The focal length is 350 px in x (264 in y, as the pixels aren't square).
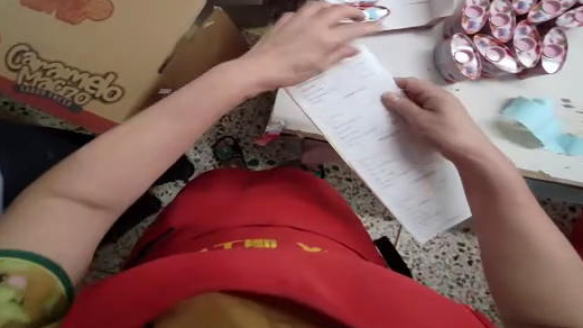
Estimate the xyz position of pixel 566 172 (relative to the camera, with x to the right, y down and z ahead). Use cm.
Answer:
(42.7, 0.9, 59.1)

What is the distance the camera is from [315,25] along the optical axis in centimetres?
28.7

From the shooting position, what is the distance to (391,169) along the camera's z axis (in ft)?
1.350

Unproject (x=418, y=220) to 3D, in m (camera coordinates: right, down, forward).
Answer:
(0.141, 0.077, 0.435)

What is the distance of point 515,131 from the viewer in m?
0.582

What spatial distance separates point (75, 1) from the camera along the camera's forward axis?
17.97 inches

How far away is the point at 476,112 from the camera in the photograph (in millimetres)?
573

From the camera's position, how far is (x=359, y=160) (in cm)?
40.4

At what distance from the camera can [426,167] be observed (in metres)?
0.417

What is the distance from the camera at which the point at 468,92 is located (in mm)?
562

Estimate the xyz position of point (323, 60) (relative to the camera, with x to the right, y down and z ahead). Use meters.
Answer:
(0.028, -0.121, 0.294)

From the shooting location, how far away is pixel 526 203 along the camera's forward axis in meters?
0.346
